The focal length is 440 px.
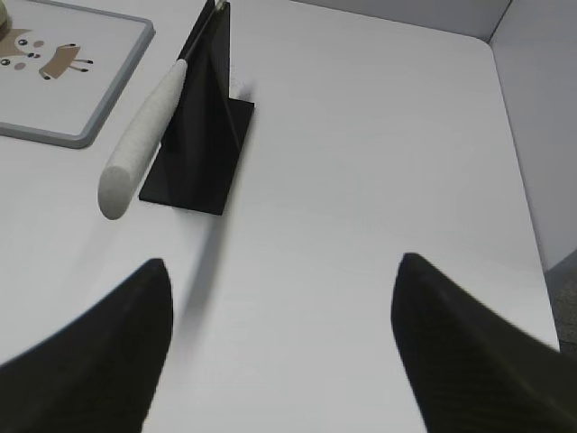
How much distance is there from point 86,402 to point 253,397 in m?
0.275

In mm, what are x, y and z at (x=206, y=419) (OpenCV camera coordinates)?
(-58, 153, 311)

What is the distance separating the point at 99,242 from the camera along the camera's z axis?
1.248ft

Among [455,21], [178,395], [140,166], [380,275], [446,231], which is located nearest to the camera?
[140,166]

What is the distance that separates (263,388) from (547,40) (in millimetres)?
467

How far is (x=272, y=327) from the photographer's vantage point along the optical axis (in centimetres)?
35.5

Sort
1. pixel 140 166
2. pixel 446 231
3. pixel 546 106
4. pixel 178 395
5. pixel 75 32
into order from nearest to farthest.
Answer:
pixel 140 166, pixel 178 395, pixel 446 231, pixel 546 106, pixel 75 32

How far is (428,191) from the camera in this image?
1.506 feet

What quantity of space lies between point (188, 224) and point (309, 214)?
113 millimetres

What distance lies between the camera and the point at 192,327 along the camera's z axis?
34.7 cm

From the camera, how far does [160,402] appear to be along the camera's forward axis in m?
0.313

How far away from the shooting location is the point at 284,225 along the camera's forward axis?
0.414 m

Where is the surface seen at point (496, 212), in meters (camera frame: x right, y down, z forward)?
(0.210, 0.013, 0.453)

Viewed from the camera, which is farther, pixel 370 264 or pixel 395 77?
pixel 395 77

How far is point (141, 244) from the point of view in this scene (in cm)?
38.4

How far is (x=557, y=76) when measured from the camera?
461 mm

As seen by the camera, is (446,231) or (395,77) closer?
(446,231)

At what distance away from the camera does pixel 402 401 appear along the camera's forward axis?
0.333 meters

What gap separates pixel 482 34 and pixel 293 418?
0.575m

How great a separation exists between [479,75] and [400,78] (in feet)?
0.363

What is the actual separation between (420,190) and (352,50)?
237 mm

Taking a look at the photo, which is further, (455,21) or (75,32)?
(455,21)

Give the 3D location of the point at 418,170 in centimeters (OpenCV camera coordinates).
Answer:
(13.8, -3.1, 47.5)
